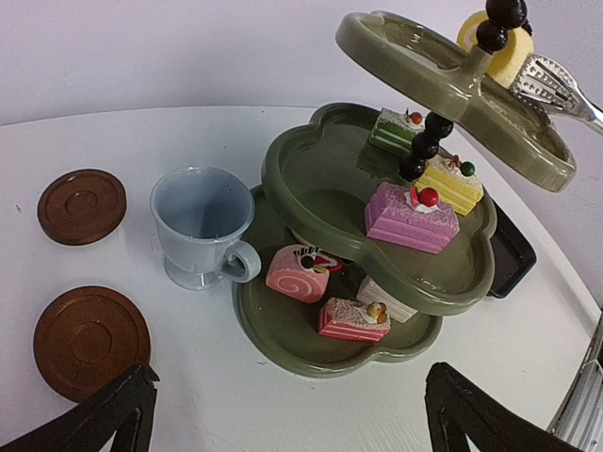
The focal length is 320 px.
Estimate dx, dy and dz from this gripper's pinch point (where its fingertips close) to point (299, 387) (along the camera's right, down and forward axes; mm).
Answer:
(6, 100, 171)

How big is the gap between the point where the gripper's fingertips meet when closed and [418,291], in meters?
0.136

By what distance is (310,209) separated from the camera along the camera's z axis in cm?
22.7

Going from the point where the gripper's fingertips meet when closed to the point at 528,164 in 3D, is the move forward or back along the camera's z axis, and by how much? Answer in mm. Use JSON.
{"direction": "forward", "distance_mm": 34}

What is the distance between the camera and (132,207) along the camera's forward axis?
1.110 feet

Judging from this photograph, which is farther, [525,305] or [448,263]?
[525,305]

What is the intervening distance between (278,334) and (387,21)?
0.293 meters

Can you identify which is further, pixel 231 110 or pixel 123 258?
pixel 231 110

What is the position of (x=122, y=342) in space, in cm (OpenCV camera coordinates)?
(-14.5, 10.5, 23.4)

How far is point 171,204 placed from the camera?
273mm

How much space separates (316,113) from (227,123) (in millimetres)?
243

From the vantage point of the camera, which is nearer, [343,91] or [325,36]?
[325,36]

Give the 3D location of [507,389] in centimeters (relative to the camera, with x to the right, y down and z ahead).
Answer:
(28.4, 22.4, 31.4)

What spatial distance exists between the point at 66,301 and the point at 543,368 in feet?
2.050

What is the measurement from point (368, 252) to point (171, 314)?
0.189m

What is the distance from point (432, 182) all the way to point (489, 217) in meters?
0.077

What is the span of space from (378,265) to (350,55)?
0.130 meters

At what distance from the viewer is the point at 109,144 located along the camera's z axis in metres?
0.391

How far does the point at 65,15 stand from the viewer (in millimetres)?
307

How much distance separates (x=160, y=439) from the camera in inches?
7.78

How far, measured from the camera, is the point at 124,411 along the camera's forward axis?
71mm

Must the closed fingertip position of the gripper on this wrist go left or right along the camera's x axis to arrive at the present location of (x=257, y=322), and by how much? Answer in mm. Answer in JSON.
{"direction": "left", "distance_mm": 32}

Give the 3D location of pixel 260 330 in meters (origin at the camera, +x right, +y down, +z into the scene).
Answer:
(-0.029, 0.102, 0.283)

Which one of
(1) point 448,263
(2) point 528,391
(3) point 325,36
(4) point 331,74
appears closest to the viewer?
(1) point 448,263

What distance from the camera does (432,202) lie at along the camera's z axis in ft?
0.687

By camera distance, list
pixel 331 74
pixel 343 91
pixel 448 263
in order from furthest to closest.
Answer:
pixel 343 91 → pixel 331 74 → pixel 448 263

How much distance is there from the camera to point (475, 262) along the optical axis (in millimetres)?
239
